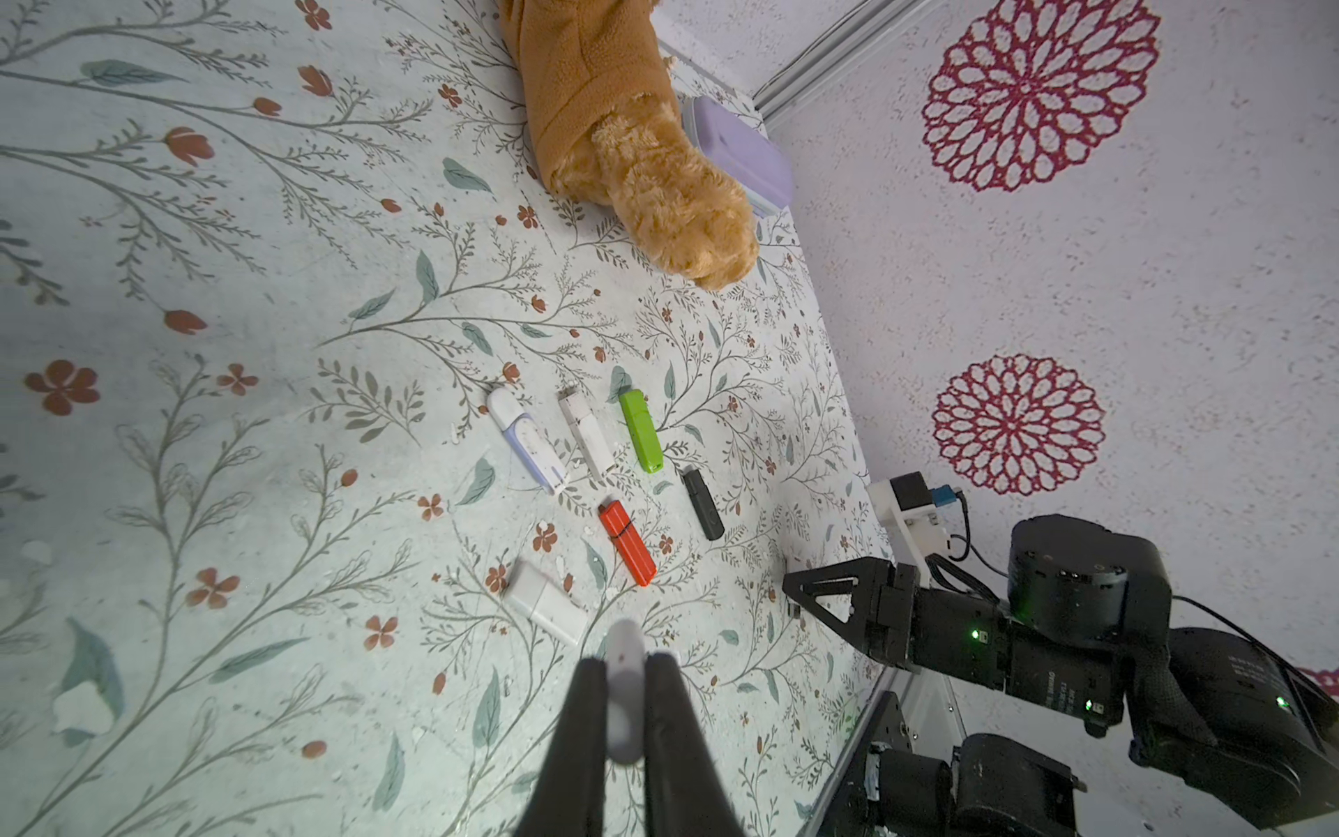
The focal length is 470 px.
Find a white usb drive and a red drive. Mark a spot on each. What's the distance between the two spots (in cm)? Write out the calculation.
White usb drive: pixel (574, 405), depth: about 31.6 cm
Red drive: pixel (616, 518), depth: about 31.7 cm
Offset in the image plane: about 7.7 cm
Depth offset = 31.7 - 31.6 = 0.1 cm
Distance = sqrt(offset in the image plane^2 + depth offset^2) = sqrt(7.7^2 + 0.1^2) = 7.7 cm
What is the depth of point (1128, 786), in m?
0.604
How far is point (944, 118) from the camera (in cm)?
61.5
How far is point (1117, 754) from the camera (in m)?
0.604
